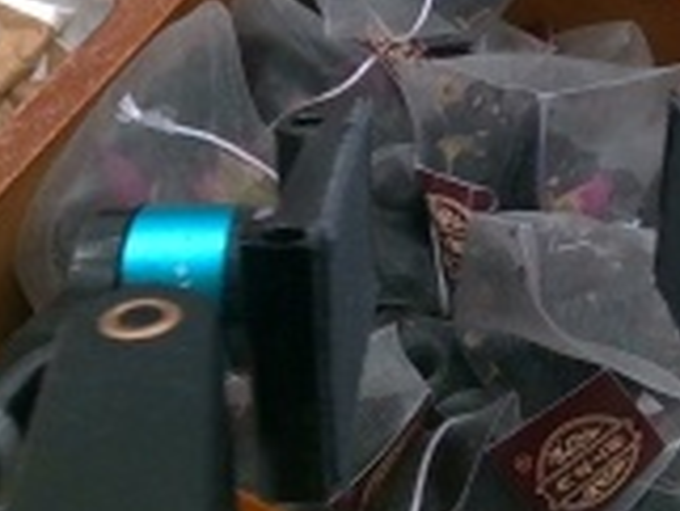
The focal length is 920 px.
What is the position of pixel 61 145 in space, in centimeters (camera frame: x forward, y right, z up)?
(13.6, -4.0, 1.6)

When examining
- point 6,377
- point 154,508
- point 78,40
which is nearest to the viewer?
point 154,508

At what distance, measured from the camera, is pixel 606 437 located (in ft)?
0.413

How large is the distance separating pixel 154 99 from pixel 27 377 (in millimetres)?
72

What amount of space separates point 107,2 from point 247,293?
8.7 cm

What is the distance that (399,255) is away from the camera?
0.479ft

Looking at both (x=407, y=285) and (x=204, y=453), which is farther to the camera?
(x=407, y=285)

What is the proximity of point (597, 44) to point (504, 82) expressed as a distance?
35 mm

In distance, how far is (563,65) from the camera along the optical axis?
15.5 centimetres

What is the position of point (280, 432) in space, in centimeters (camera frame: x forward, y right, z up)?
(8.5, -0.5, -1.6)

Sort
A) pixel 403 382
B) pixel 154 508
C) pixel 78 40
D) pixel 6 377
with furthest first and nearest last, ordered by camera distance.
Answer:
pixel 78 40
pixel 403 382
pixel 6 377
pixel 154 508

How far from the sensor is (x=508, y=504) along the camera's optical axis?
127 mm

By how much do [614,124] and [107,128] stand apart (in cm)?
8.3

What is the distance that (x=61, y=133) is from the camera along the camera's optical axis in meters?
0.135

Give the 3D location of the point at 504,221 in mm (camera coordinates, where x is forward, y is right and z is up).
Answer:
(138, 25, 5)

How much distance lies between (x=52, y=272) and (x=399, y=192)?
54 mm

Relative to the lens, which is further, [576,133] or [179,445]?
[576,133]

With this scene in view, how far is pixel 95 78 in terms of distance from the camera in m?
0.140

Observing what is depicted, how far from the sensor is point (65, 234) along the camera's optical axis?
137mm

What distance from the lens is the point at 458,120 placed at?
151mm

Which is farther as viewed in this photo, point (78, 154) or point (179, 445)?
point (78, 154)

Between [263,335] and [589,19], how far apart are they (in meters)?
0.126

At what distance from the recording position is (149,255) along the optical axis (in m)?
0.087
